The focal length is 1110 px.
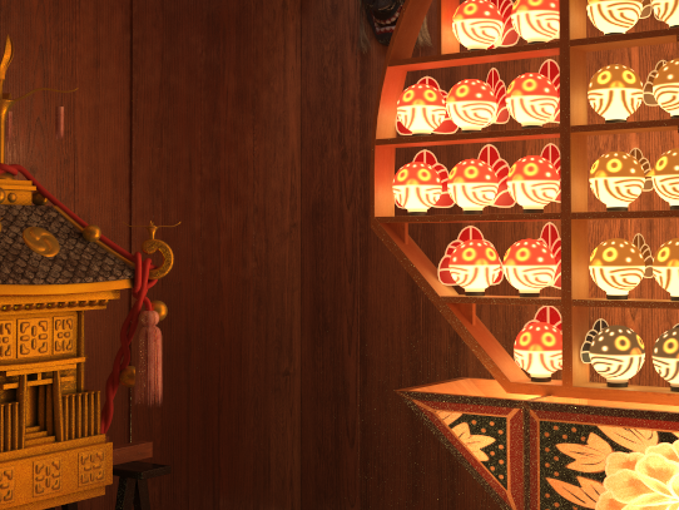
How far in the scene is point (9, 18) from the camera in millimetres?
3128

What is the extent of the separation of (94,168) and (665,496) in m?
1.89

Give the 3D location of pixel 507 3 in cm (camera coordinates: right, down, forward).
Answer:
(46, -69, 298)

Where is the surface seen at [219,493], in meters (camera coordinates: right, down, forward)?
(-0.39, 0.79, 3.79)

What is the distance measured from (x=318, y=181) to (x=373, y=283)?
1.47 feet

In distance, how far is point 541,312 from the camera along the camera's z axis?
9.70 ft

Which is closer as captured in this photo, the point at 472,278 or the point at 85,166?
the point at 472,278

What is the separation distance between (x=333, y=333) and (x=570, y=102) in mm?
1554

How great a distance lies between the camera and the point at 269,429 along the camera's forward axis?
13.1 feet

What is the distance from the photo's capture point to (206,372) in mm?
3738

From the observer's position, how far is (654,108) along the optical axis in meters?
3.27

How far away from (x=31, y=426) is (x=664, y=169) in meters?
1.61

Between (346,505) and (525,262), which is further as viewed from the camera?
(346,505)

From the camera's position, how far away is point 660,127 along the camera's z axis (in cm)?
262

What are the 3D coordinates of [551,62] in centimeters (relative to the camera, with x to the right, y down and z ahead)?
(57, -52, 293)

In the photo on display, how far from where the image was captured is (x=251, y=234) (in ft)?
12.8

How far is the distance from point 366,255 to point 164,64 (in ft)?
3.15

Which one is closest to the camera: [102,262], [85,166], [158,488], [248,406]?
[102,262]

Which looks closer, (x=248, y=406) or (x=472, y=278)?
(x=472, y=278)

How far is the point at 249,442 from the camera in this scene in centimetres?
391

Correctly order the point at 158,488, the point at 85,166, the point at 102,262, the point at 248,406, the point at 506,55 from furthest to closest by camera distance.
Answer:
1. the point at 248,406
2. the point at 158,488
3. the point at 85,166
4. the point at 506,55
5. the point at 102,262

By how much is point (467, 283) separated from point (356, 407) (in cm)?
114

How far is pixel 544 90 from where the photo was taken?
9.28 feet
